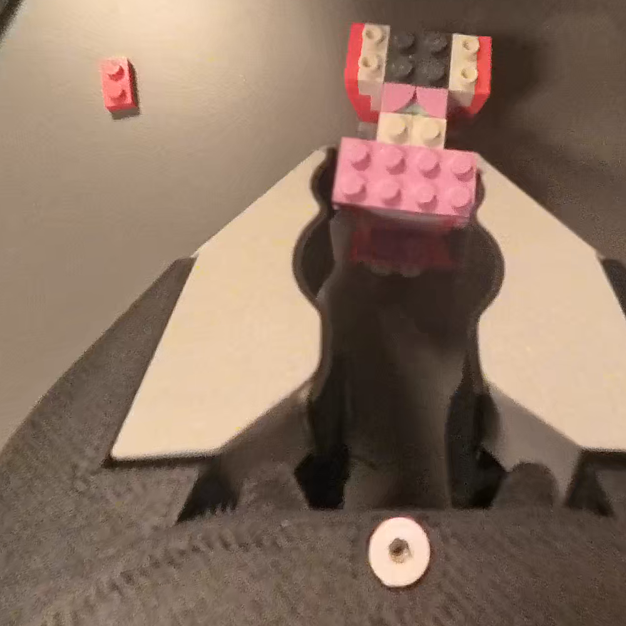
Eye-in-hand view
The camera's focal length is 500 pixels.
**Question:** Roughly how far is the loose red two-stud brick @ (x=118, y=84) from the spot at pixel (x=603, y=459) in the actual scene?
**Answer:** 0.16 m.

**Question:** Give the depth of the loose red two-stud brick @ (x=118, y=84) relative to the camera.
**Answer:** 0.15 m.

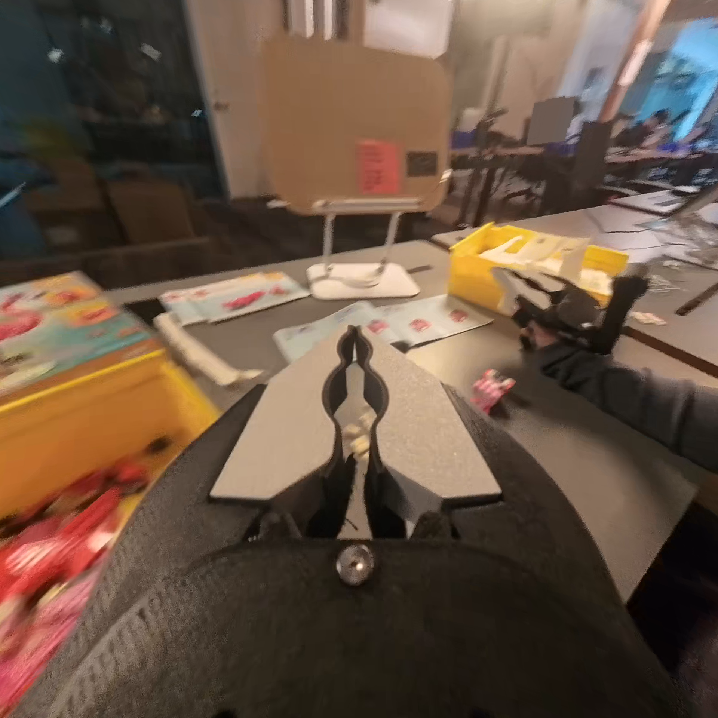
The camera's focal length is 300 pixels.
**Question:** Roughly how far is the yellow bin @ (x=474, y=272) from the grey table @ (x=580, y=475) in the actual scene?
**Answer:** 0.39 m.

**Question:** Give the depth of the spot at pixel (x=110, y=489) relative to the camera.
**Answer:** 0.28 m.

